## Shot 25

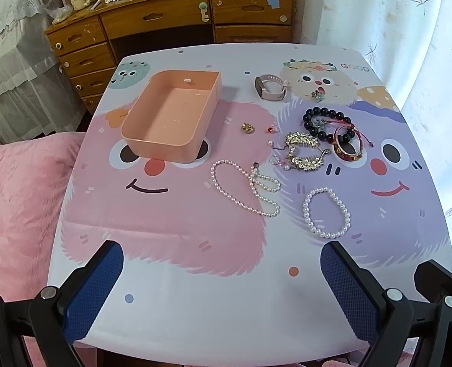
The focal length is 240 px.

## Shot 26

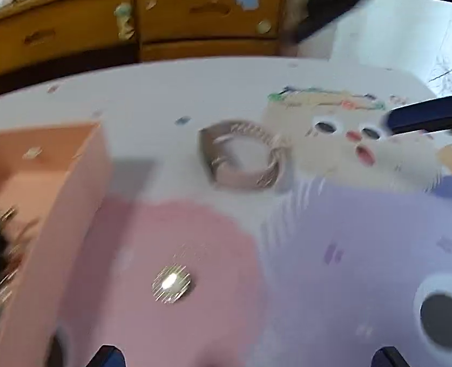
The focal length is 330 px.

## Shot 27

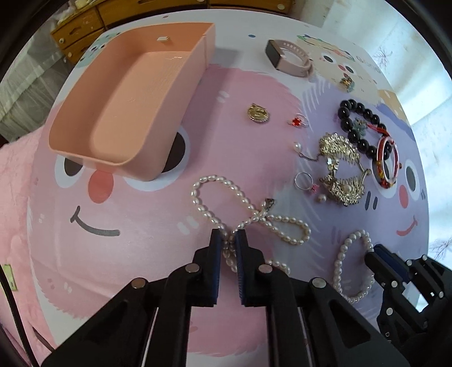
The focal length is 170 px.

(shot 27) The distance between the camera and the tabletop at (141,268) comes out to 12cm.
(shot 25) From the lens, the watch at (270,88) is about 43cm away.
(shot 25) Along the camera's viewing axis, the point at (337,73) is 46cm out.
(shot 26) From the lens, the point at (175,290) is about 18cm away.
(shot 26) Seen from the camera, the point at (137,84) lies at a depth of 35cm.
